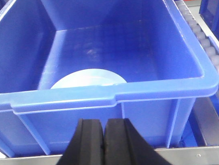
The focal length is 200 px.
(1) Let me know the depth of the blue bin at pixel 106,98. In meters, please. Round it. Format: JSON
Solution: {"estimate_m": 0.23}
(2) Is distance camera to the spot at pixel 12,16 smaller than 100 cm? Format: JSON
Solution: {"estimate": true}
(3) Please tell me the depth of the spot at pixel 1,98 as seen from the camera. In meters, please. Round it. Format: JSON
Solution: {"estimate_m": 0.24}
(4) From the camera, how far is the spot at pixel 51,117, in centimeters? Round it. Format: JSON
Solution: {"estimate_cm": 27}
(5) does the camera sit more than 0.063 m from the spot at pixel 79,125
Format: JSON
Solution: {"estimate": true}
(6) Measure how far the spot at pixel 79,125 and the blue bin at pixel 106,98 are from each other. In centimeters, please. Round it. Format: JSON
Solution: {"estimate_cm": 12}
